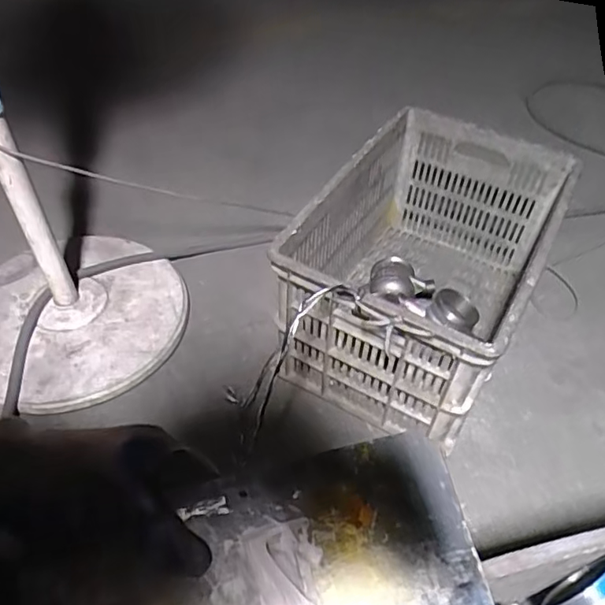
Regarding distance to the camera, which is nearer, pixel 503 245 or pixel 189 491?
pixel 189 491

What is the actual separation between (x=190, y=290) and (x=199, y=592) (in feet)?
2.557

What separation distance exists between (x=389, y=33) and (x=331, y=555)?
1.034 meters

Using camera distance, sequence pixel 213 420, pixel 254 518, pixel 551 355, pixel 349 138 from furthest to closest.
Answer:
pixel 349 138, pixel 551 355, pixel 213 420, pixel 254 518

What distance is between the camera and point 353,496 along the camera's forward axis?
31.9cm

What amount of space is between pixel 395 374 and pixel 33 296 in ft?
1.994

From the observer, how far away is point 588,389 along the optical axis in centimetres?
89.3

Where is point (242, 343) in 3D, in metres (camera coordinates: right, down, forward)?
(-0.103, 0.071, 0.950)

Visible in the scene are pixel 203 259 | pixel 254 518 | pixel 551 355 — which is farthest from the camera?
pixel 203 259

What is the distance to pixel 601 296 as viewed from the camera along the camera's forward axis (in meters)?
1.008

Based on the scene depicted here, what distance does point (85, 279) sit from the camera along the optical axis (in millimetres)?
950

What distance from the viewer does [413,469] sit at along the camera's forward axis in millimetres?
326

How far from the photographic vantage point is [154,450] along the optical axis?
1.013 ft

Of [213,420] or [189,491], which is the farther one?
[213,420]

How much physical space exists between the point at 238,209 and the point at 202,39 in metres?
0.352

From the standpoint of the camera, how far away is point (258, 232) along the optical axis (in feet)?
3.510

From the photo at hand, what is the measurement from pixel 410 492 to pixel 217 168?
103.2 cm

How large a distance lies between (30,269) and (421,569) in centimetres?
88.0

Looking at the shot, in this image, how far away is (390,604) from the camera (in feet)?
0.975

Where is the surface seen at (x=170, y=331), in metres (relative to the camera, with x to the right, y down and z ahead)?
(-0.218, 0.048, 0.918)

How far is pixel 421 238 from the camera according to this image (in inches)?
42.50

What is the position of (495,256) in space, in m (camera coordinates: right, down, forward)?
(0.352, -0.084, 1.013)
